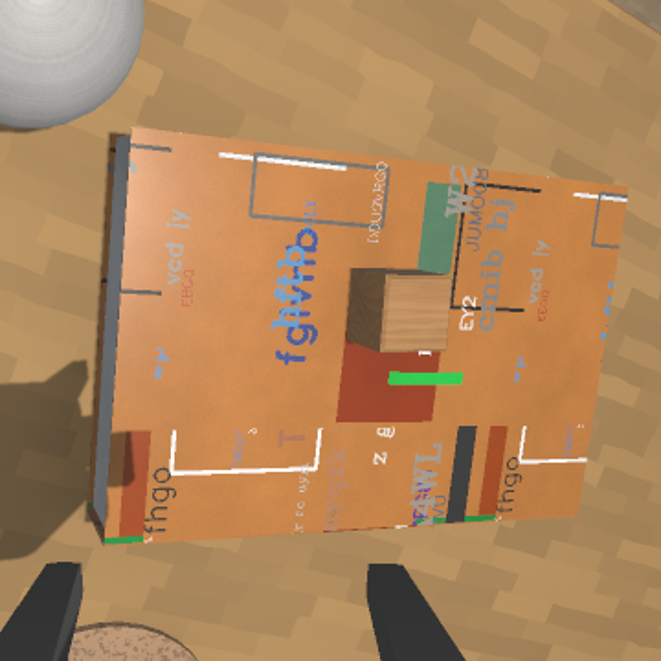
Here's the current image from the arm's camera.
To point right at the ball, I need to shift 5 cm left and 6 cm up.
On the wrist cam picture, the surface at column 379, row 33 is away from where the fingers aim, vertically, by 6 cm up.
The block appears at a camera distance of 27 cm.
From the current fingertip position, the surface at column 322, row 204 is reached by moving 3 cm right, 1 cm up and 19 cm forward.
